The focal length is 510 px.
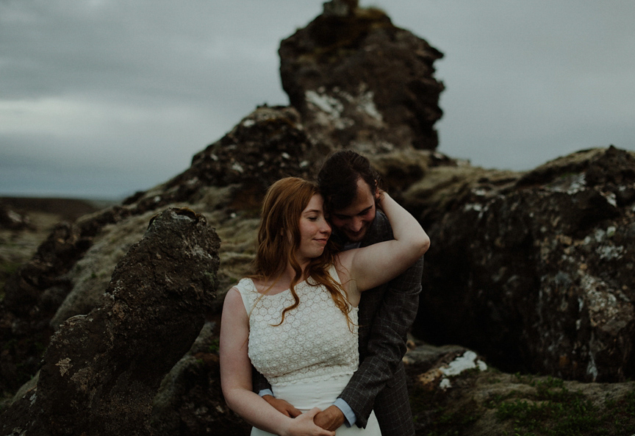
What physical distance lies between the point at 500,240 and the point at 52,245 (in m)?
7.90

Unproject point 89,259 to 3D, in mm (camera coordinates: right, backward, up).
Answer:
(-3818, -8598, -702)

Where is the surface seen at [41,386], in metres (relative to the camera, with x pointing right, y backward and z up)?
(-2.04, -3.80, -1.25)

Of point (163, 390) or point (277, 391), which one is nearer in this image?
point (277, 391)

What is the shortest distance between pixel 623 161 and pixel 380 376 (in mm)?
5623

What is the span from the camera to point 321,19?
17.1 m

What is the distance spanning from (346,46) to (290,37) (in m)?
1.95

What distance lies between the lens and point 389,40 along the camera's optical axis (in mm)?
16698

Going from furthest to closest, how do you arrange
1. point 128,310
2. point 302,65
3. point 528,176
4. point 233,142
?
1. point 302,65
2. point 233,142
3. point 528,176
4. point 128,310

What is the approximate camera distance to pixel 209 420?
5384mm

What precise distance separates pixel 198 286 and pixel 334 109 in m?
12.0

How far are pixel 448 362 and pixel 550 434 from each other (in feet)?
6.32

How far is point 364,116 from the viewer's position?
15.8 meters

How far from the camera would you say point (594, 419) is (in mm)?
4491

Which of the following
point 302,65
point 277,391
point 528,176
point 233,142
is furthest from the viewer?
point 302,65

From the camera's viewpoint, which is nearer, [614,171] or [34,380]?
[34,380]

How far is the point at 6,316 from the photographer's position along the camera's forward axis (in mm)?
7871

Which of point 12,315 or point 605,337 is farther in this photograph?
point 12,315

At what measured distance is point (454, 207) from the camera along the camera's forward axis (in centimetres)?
962

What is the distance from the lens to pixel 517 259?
7600 mm

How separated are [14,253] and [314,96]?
12.6m

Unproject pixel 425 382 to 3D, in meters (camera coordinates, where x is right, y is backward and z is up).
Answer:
(1.30, -6.07, -1.98)

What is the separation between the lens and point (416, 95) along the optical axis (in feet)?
54.1
